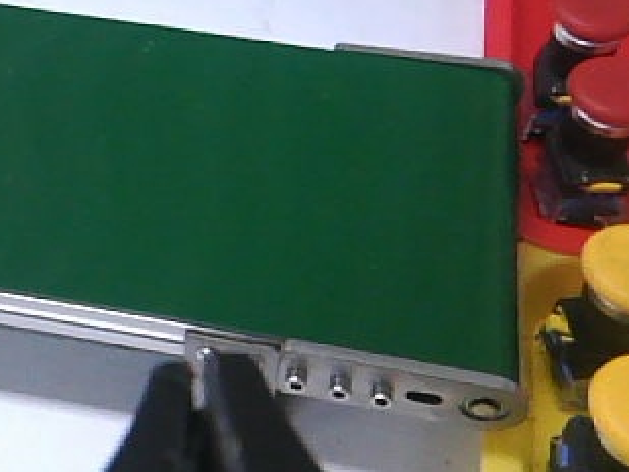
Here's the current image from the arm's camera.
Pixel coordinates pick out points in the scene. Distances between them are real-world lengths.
how far between the point at (149, 414) and the point at (300, 37)
457 millimetres

Is it the point at (241, 450) or the point at (473, 226) that's closer to the camera?
The point at (241, 450)

I'd like to know the distance between the point at (617, 96) and the point at (241, 450).
348 millimetres

